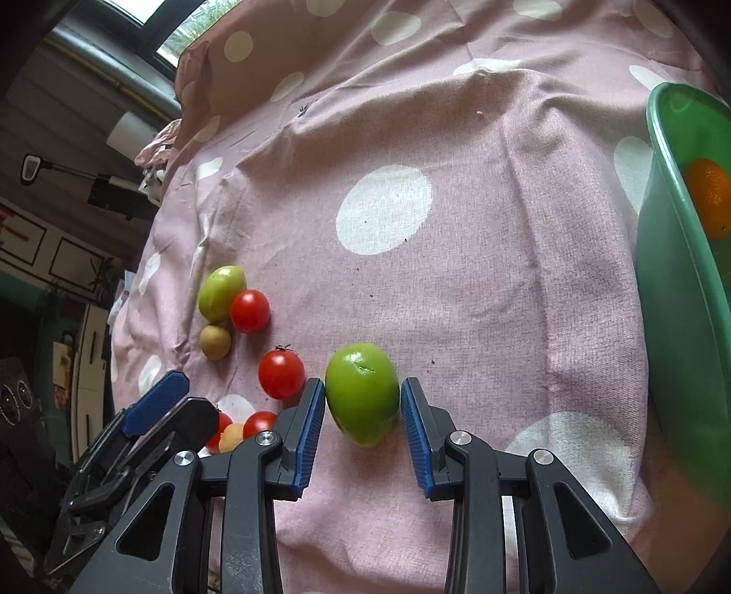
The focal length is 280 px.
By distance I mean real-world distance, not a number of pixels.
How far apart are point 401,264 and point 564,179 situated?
100 mm

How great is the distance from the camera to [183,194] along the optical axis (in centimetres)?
36.4

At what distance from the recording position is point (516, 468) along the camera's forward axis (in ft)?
0.217

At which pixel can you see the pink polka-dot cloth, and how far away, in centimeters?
(457, 297), 13.4 centimeters

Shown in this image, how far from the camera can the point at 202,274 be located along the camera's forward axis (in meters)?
0.213

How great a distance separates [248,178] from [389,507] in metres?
0.286

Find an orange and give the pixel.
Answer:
(708,199)

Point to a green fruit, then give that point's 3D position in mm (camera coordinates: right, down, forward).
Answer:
[362, 394], at (-1, 32, 108)

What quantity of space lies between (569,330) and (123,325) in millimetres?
567

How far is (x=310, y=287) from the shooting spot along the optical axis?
7.17 inches

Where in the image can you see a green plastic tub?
(676,320)

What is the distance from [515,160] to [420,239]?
7.2 centimetres

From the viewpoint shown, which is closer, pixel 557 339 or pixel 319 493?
pixel 557 339

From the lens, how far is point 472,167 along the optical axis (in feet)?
0.485

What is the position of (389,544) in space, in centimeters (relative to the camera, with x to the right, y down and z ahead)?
(1.0, 9.5, 8.7)

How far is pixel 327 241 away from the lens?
0.615 ft

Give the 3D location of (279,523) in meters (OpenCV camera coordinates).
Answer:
(-0.041, 0.103, 0.105)

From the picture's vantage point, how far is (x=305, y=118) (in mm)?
204

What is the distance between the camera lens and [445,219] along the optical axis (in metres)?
0.150

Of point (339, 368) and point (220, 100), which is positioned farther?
point (220, 100)

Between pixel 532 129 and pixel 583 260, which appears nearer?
pixel 583 260
